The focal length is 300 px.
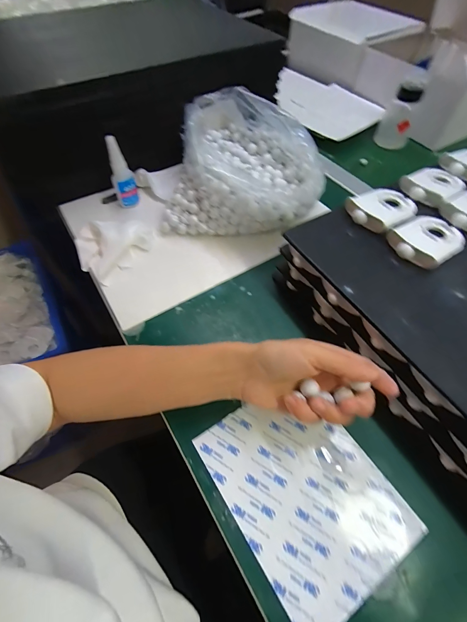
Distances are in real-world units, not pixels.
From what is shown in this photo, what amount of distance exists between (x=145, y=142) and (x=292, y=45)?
535mm

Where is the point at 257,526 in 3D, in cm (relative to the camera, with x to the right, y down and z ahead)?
(2.1, 18.9, 26.5)

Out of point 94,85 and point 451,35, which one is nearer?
point 94,85

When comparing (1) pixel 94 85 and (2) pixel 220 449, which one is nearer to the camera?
(2) pixel 220 449

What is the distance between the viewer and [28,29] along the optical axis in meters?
0.521

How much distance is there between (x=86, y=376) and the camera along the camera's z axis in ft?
0.960

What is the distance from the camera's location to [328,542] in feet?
0.853

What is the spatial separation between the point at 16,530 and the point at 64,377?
0.122 meters

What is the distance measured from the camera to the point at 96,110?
1.463 ft

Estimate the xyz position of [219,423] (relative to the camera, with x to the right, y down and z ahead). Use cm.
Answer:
(-1.5, 11.6, 31.1)

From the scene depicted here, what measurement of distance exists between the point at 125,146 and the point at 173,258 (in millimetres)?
310

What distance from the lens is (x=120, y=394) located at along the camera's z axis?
297 mm

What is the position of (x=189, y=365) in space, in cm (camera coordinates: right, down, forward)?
(-4.2, 5.2, 28.2)

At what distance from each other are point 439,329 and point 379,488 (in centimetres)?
15.7

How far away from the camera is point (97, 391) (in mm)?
295

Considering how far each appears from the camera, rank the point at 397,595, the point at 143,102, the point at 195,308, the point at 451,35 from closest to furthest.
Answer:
1. the point at 397,595
2. the point at 195,308
3. the point at 143,102
4. the point at 451,35

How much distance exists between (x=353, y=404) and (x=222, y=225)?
0.983ft

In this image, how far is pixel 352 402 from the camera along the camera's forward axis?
0.812 feet

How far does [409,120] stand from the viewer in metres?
0.594

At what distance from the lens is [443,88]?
1.801 ft

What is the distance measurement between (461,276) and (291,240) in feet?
0.591

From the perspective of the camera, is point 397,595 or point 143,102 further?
point 143,102

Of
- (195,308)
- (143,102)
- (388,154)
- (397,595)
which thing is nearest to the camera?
(397,595)
